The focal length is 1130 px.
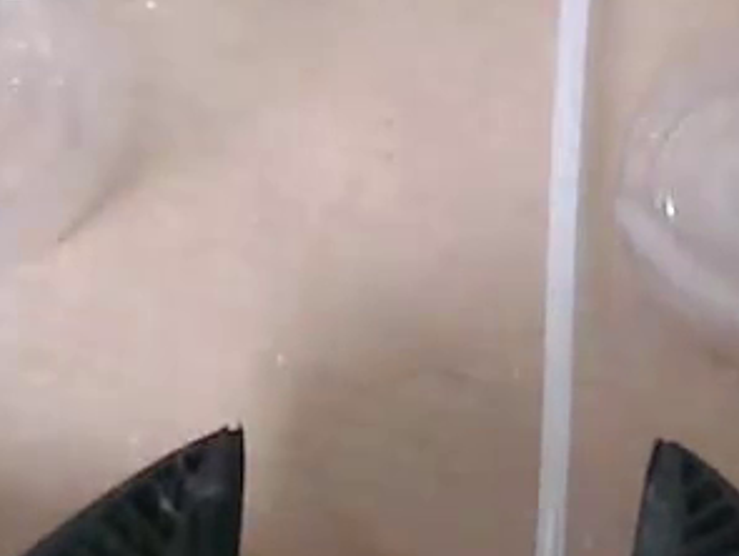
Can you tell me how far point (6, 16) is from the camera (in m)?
0.164

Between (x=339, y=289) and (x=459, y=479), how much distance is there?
35 millimetres

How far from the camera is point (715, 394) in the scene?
17.4 cm

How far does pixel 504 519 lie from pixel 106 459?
2.43 inches

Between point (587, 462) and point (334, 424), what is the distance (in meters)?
0.039

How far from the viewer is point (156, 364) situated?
0.172m

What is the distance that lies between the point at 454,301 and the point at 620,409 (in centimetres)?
3.0

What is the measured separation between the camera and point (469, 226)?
172 mm

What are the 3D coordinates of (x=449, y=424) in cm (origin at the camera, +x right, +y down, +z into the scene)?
(1.2, 2.3, 17.5)

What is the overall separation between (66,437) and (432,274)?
61 millimetres

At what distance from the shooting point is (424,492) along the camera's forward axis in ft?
0.577

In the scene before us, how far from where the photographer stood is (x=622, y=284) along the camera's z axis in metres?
0.172

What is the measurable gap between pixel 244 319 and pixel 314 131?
31 millimetres

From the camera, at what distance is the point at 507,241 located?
0.172 m

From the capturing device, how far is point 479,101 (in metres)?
0.170

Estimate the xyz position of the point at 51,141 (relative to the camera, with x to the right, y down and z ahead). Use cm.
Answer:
(-4.7, -2.0, 16.6)

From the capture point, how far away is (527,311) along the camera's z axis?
0.568 feet

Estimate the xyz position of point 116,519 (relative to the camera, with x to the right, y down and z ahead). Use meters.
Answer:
(-0.024, 0.023, 0.107)
